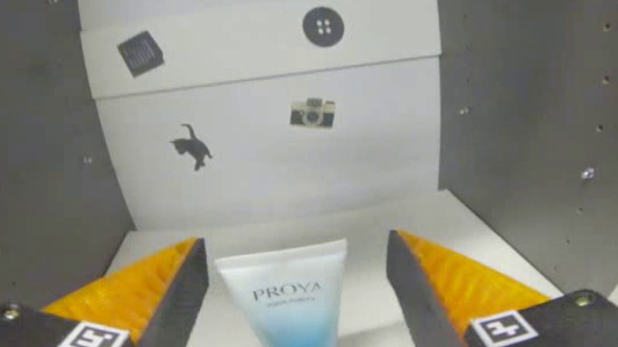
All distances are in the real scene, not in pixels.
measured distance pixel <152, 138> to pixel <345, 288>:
23.0 cm
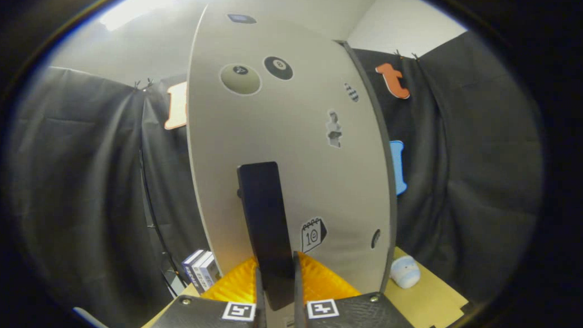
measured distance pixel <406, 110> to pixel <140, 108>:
146.6 cm
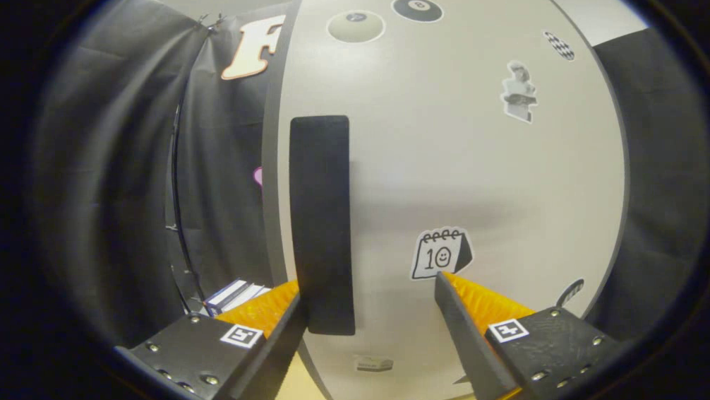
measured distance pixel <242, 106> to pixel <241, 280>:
62.3 cm
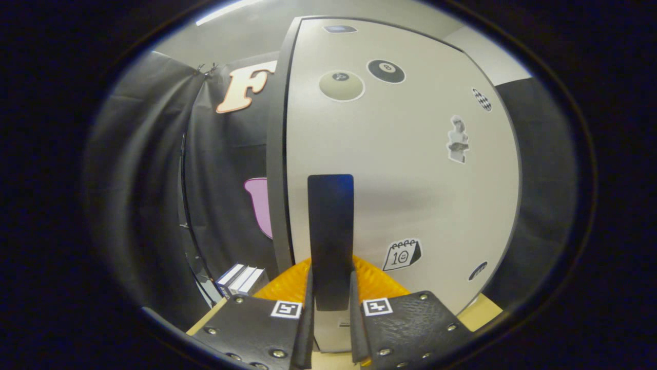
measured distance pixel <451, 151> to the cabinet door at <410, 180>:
6.3 cm
